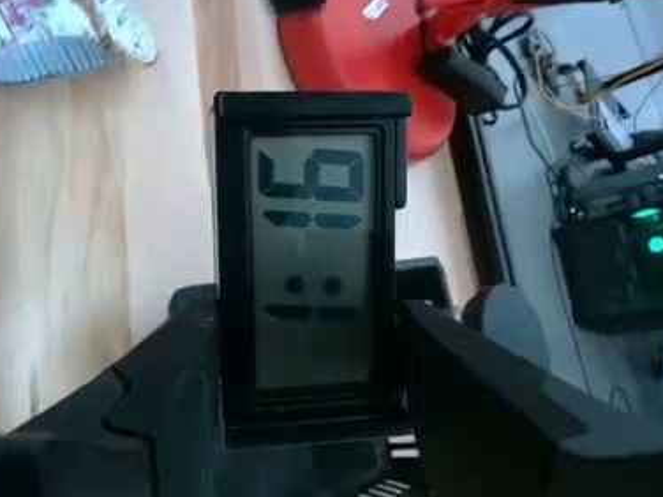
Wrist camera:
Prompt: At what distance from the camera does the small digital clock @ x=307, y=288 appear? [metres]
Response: 0.101 metres

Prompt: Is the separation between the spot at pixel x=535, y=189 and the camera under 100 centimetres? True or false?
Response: false

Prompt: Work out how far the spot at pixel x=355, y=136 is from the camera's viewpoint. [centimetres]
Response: 9.8 centimetres

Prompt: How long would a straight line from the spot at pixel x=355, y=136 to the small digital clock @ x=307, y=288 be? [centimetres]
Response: 2.7 centimetres

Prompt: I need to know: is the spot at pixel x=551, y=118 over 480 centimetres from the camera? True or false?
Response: false

